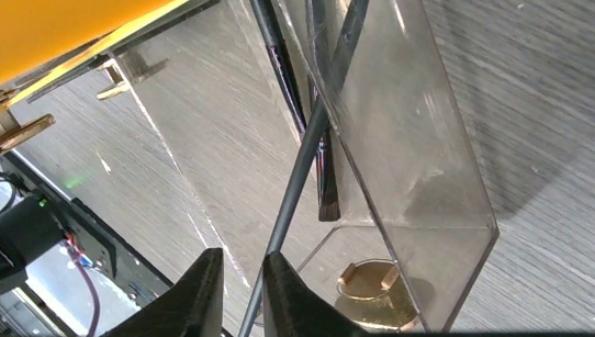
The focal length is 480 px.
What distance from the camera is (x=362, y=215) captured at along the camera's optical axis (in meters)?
0.229

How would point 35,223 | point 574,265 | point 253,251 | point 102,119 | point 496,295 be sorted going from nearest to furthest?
point 574,265 → point 496,295 → point 253,251 → point 102,119 → point 35,223

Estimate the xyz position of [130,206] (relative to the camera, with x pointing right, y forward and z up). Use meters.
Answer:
(-0.144, 0.395, -0.033)

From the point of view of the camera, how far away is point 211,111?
0.839 feet

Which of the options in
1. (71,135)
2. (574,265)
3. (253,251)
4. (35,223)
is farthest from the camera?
(35,223)

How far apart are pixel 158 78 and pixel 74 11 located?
7.81 inches

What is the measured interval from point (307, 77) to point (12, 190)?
19.21 inches

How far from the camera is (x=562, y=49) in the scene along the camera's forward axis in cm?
14.4

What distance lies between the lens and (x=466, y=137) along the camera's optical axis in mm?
176

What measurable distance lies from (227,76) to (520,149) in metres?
0.133

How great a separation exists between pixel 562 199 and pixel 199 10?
6.50 inches

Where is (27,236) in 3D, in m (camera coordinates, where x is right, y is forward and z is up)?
(-0.281, 0.466, -0.071)

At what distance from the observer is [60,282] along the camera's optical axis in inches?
28.63

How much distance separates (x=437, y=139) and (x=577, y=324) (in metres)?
0.092

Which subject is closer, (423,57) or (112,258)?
(423,57)

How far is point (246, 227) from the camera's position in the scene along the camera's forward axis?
0.300 meters

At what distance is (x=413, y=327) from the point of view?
0.174 meters

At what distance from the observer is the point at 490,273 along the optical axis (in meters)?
0.203

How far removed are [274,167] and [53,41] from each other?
17.9 centimetres

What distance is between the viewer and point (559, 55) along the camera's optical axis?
0.145 metres

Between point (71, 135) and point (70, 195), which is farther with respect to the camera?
point (70, 195)

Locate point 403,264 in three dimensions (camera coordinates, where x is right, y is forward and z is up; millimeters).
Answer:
(29, 136, -27)

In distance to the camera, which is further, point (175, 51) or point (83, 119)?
point (83, 119)
